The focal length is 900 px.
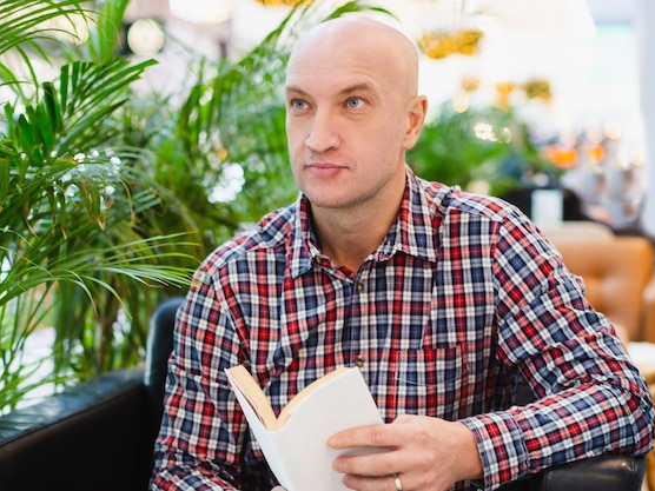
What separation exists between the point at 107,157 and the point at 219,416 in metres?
0.46

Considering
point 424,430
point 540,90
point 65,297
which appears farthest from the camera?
point 540,90

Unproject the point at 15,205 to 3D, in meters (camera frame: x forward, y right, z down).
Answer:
(1.29, -0.44, -0.06)

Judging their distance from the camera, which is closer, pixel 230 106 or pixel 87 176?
pixel 87 176

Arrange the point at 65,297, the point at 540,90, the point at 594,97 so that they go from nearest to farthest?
the point at 65,297 < the point at 540,90 < the point at 594,97

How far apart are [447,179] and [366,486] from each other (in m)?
3.67

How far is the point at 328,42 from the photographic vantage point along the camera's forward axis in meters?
1.45

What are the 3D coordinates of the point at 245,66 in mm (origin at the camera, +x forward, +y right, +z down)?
(2096, -190, -416)

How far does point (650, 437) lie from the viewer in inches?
53.5

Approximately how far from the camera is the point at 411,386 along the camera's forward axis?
1.47 metres

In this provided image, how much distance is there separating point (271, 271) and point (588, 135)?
9.35 m

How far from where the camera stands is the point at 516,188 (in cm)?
625

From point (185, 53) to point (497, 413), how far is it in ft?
4.92

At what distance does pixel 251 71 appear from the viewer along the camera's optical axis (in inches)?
83.2

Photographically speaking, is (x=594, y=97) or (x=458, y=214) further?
(x=594, y=97)

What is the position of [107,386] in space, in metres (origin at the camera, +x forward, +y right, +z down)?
(1.70, -0.41, 0.27)

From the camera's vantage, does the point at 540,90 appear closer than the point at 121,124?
No

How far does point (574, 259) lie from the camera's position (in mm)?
4110

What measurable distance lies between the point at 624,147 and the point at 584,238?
3.78 metres

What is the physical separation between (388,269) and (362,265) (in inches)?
1.8

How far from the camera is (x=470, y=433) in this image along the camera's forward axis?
1.29 meters

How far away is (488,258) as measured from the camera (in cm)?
148

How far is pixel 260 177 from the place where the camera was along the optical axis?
7.77 ft
